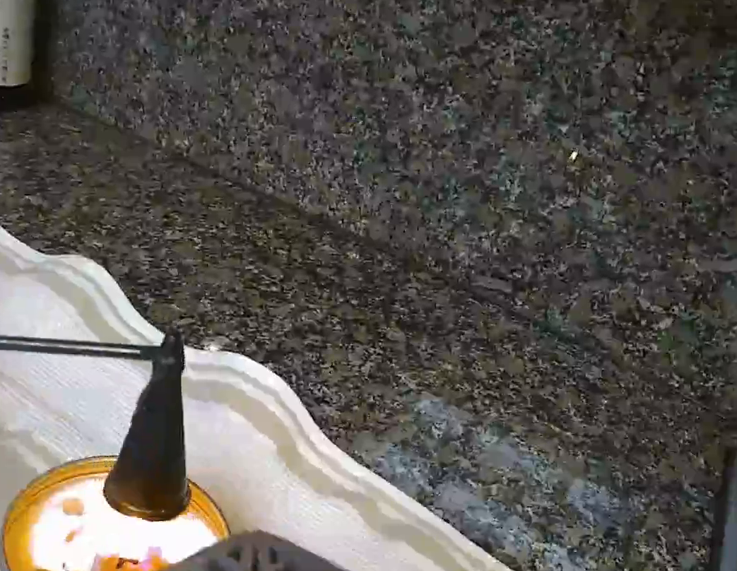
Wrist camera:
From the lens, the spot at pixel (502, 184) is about 56.2 cm away.
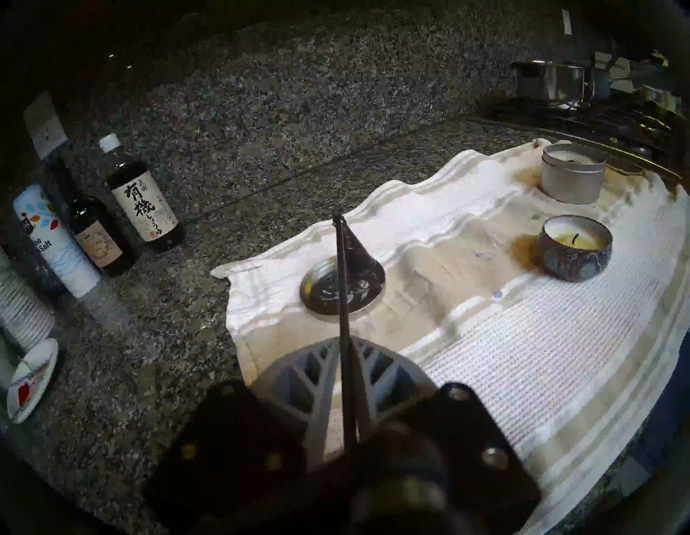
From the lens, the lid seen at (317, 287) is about 25.5 cm away.
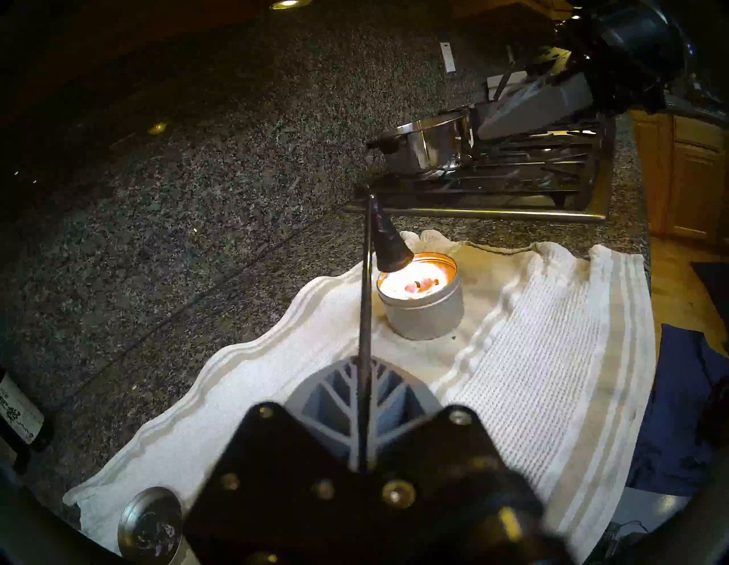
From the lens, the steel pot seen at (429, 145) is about 52.1 cm away.
